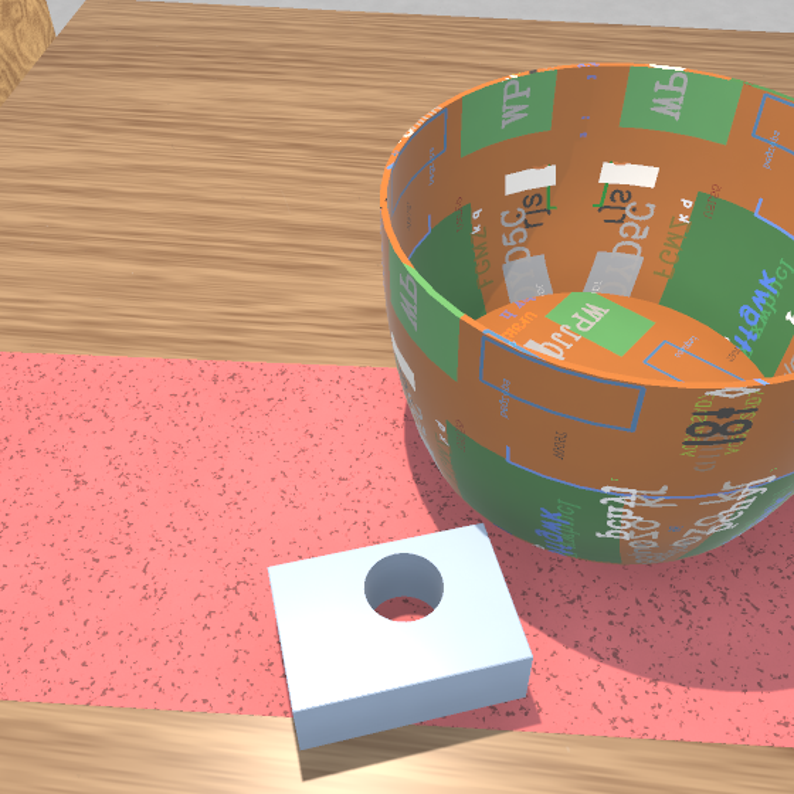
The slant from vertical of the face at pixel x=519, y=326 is 90°.
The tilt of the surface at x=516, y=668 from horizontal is 89°.
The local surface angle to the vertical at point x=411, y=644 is 90°.
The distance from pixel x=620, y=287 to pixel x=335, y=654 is 30.6 centimeters.
